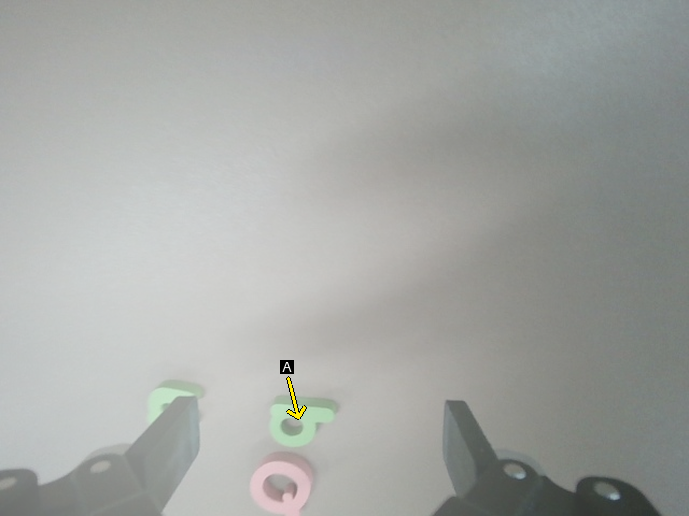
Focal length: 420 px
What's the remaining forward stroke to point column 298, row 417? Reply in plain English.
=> Along where the gripper points, the separation between its tips and point column 298, row 417 is 4.7 centimetres.
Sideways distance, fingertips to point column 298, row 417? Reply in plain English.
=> Seen from the wrist camera, point column 298, row 417 is offset from the fingertips by 1.5 centimetres to the left.
